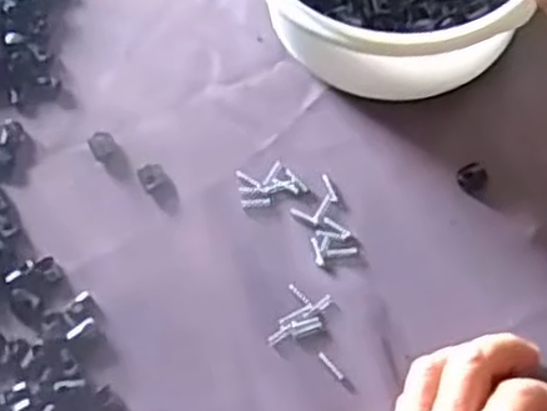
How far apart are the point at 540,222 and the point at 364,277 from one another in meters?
0.096

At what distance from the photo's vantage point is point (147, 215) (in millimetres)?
450

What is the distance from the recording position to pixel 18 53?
1.595ft

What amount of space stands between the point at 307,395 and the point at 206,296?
0.070 meters

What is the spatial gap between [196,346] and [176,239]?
0.057 metres

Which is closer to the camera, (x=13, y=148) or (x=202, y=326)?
(x=202, y=326)

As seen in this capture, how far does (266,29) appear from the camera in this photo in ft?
1.619

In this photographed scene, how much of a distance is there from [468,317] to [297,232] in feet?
0.315

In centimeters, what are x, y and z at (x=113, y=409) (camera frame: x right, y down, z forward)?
(-7.3, 9.4, 41.3)

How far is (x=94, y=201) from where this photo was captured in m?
0.455

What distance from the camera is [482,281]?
42.0 cm

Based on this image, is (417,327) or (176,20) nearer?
(417,327)

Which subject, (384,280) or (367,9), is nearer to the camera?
(384,280)

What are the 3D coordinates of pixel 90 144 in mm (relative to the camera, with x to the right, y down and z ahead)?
(-97, -33, 467)

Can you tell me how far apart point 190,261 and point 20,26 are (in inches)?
6.86

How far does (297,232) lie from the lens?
44.0 centimetres

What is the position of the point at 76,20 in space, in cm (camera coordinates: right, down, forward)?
(-11.3, -10.7, 49.9)

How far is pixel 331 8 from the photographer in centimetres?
47.7

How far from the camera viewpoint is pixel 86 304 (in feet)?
1.420

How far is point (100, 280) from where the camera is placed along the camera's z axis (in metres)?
0.438

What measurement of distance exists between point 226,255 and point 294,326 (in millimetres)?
51
